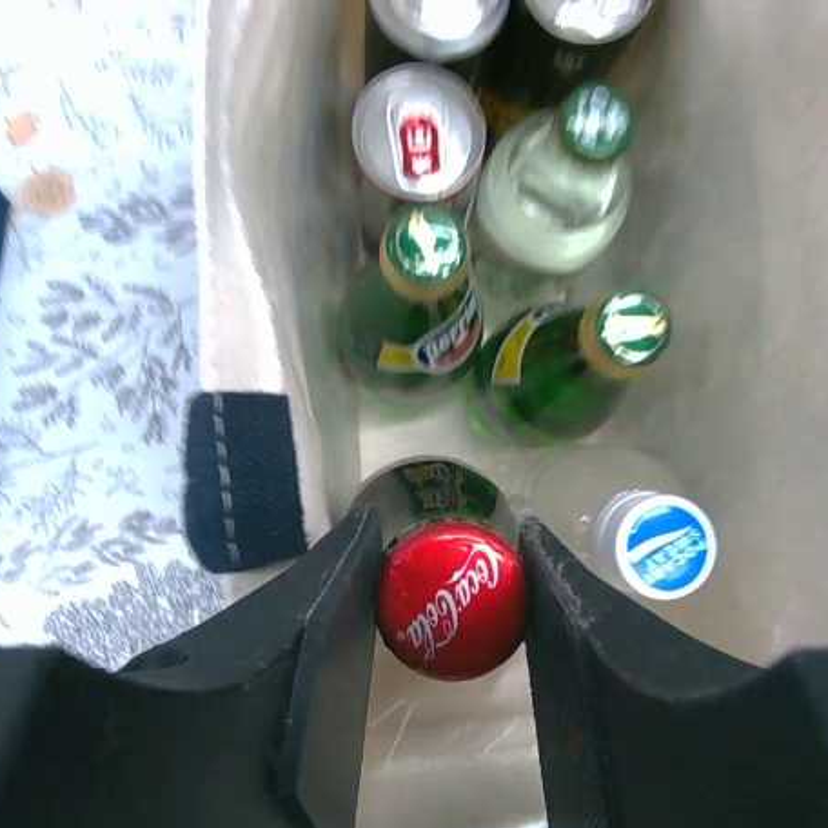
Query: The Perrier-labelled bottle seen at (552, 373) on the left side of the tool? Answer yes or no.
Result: No.
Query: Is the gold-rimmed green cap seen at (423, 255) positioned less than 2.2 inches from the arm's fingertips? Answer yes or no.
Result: No.
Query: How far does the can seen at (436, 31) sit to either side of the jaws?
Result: 0.2 inches to the left.
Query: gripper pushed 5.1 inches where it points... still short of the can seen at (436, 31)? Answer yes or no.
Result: Yes.
